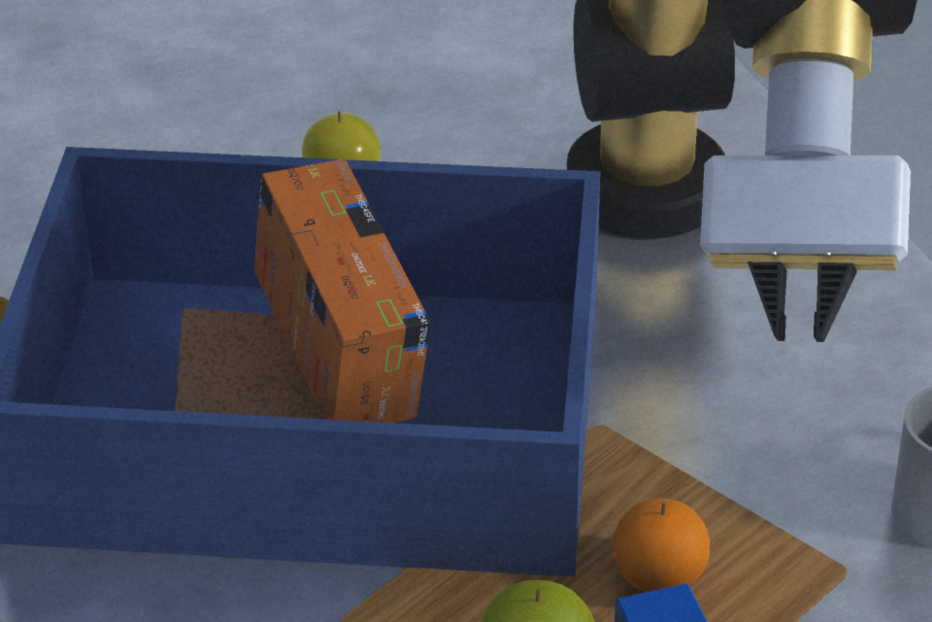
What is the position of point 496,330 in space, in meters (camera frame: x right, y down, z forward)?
(0.023, 0.015, 1.836)

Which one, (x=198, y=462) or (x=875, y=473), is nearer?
(x=198, y=462)

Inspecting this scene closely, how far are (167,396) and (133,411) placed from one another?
0.624 feet

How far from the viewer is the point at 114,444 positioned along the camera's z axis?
5.246ft

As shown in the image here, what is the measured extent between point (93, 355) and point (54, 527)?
200 millimetres

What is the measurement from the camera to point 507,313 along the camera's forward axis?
6.077 ft

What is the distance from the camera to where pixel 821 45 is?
153.6 centimetres

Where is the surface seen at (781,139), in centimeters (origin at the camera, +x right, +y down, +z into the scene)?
(20.0, -10.9, 154.4)

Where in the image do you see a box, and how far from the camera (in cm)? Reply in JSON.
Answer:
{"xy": [340, 294], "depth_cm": 158.0}

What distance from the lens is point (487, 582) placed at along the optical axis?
1.635 meters

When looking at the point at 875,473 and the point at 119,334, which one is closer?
the point at 875,473

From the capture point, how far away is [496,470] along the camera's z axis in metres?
1.584

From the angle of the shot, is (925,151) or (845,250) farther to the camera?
(925,151)

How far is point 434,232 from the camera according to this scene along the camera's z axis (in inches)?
72.06

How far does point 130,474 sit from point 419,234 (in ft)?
1.089

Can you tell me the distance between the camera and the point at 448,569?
1644mm

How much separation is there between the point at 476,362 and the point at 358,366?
24.3 centimetres

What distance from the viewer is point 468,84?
2.102 meters
